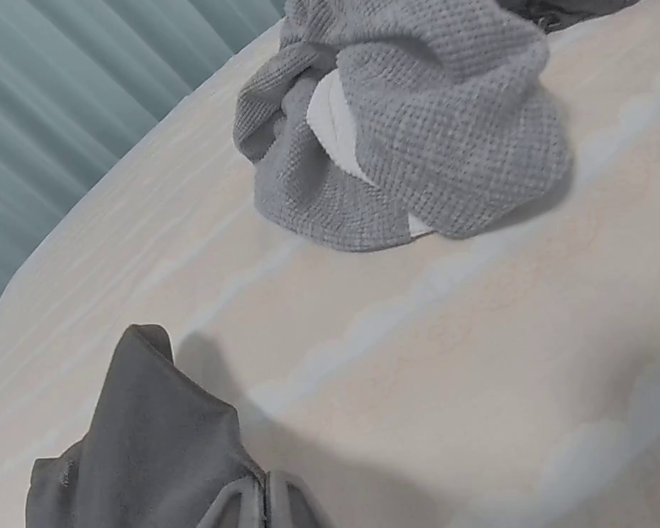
d(the surface at x=553, y=267, the surface at x=169, y=414): 14.5 centimetres.
the surface at x=169, y=414 distance from viewpoint: 12.2 centimetres.
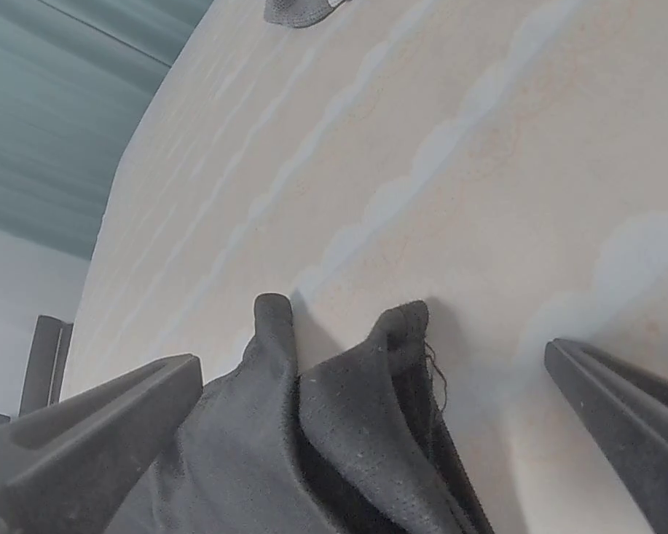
d(the surface at x=578, y=157, the surface at x=661, y=113): 2.6 centimetres.
the surface at x=640, y=142 distance from viewpoint: 7.6 centimetres.
